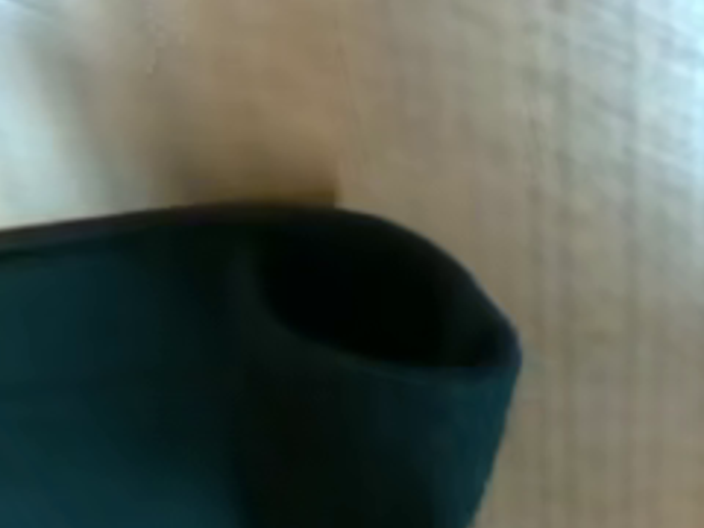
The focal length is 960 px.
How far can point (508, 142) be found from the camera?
11.3cm

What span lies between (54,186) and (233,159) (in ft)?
0.07

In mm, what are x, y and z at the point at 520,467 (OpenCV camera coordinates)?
(23, 28, 131)

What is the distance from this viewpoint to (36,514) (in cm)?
13.2

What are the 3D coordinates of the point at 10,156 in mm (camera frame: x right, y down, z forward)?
(-40, -13, 112)

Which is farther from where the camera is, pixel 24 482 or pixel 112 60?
pixel 24 482

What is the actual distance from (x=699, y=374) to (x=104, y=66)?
84 millimetres

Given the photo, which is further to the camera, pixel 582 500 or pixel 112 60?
pixel 582 500

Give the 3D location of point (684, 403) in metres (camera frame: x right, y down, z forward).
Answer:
(0.045, 0.019, 0.127)

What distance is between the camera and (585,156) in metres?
0.11

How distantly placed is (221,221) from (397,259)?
22 mm

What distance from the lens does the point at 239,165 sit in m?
0.11

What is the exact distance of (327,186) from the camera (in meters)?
0.12

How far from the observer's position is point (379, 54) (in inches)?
4.29

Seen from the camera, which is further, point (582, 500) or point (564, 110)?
point (582, 500)

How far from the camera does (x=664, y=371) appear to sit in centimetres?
12.5

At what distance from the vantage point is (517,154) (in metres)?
0.11

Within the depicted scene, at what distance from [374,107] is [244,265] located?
0.03 m

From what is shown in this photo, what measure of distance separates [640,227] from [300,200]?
0.04 meters

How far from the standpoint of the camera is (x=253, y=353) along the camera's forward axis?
12.1cm

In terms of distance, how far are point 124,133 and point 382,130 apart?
0.099 feet
